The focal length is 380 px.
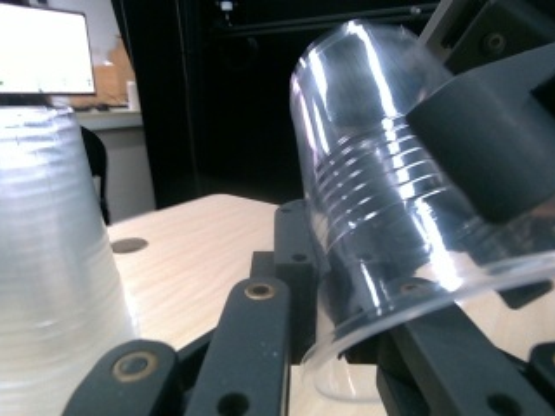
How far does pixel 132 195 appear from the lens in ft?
5.691

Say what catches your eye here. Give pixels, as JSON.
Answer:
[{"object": "cup", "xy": [365, 174]}]

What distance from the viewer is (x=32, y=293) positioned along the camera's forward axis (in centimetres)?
13.5

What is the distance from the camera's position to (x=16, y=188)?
5.16 inches

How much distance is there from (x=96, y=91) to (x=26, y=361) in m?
1.953

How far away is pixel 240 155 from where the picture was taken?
4.281 ft

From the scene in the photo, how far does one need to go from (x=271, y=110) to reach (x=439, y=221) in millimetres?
1167

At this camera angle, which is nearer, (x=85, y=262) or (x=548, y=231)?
(x=548, y=231)

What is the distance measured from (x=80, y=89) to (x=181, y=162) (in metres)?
0.659

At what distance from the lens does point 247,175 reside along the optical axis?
130.7cm

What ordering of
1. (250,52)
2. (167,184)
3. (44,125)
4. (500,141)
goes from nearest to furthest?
1. (500,141)
2. (44,125)
3. (250,52)
4. (167,184)

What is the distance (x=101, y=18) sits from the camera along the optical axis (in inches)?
72.74

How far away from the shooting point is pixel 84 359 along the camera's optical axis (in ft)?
0.486

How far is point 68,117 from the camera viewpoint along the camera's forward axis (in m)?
0.151

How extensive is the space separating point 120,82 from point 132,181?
0.553 meters

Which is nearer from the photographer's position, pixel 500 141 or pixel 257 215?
pixel 500 141

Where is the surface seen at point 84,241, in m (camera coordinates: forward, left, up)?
(0.151, 0.078, -0.014)

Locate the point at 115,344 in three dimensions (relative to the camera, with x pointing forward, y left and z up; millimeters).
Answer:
(160, 69, -58)
